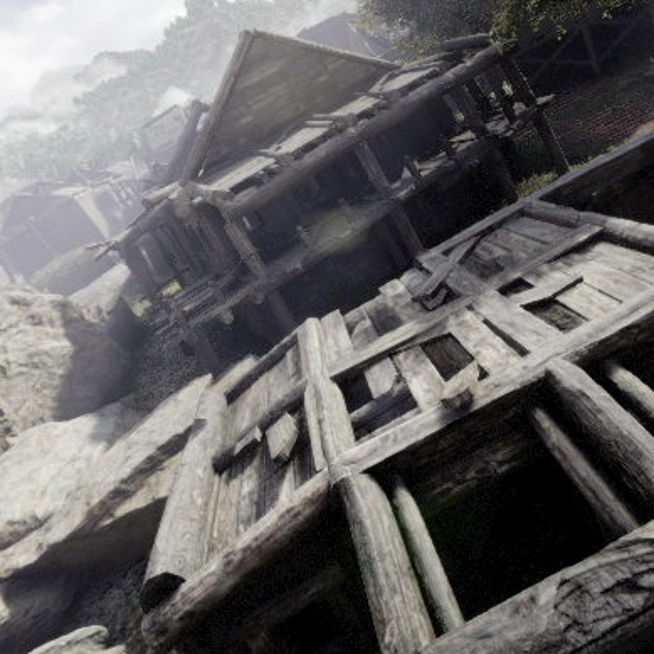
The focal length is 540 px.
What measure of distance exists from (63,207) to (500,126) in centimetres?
5163

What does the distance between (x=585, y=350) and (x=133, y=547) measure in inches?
393

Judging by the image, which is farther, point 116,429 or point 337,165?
point 337,165

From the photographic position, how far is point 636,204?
34.2 feet

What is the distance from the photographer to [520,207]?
914cm

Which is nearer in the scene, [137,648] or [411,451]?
[411,451]

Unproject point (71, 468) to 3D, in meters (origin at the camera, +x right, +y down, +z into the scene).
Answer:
(-5.84, 3.21, 12.87)

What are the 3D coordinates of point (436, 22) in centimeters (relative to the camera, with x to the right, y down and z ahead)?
(559, -1556, 2652)

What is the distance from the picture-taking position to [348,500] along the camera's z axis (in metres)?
4.98

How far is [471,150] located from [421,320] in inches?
456

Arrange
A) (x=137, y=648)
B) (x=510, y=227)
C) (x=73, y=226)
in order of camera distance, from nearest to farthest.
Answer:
1. (x=510, y=227)
2. (x=137, y=648)
3. (x=73, y=226)

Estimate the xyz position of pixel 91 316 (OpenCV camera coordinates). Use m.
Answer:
(-11.04, -0.54, 26.04)

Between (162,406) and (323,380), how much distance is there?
7.30 m

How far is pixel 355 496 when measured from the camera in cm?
494

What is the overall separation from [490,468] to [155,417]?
931 cm

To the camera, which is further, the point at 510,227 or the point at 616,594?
the point at 510,227

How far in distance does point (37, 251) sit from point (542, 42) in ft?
172

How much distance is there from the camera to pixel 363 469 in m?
5.13

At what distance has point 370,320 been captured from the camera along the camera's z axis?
8.57 metres

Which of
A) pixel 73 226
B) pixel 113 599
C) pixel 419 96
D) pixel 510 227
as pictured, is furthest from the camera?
pixel 73 226

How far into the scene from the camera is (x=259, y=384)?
9.21 meters

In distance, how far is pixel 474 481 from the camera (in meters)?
5.17

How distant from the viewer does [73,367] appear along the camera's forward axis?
19.3 metres
